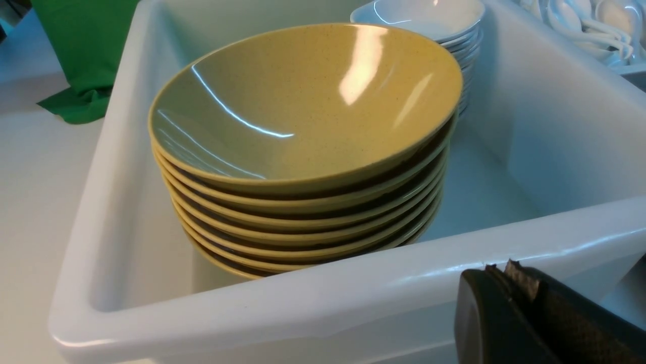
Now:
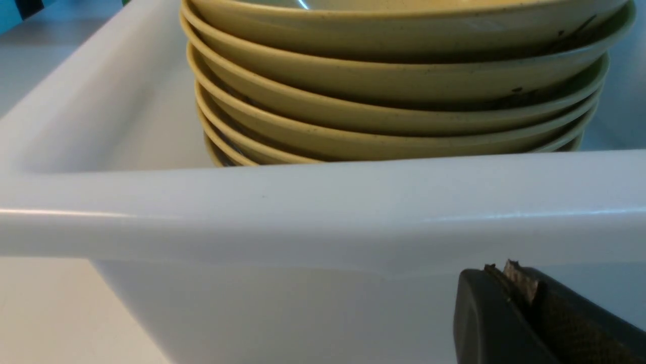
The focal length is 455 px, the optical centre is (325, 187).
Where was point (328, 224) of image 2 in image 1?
[282, 315]
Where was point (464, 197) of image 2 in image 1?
[346, 286]
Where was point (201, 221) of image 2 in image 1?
[219, 325]
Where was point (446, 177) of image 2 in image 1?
[337, 275]
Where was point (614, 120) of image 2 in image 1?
[483, 129]
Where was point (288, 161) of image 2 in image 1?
[251, 253]
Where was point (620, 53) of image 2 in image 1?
[480, 79]
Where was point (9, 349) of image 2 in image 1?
out of view
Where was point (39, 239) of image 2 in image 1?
[134, 349]
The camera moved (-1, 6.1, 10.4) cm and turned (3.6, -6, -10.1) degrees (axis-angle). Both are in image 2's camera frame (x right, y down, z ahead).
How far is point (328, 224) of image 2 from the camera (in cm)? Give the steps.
Same point in image 1: (282, 315)
Lens distortion: small
Corrected for the turn = (282, 315) rotated by (-3.6, 6, 10.1) degrees = (305, 340)
Parallax in y = 340 - 224 = 116 px
Pixels from centre = 340 - 187 = 153 px
Depth = (focal length * move down - pixels from centre * move ahead) / parallax = (455 * 6.1 - 153 * 10.4) / 116 = (2775.5 - 1591.2) / 116 = 1184.3 / 116 = 10.2 cm
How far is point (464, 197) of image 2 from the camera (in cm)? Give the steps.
Same point in image 1: (346, 286)
Lens distortion: small
Corrected for the turn = (346, 286) rotated by (-3.6, 6, 10.1) degrees = (374, 324)
Parallax in y = 324 - 197 = 127 px
Pixels from centre = 324 - 187 = 137 px
Depth = (focal length * move down - pixels from centre * move ahead) / parallax = (455 * 6.1 - 137 * 10.4) / 127 = (2775.5 - 1424.8) / 127 = 1350.7 / 127 = 10.6 cm
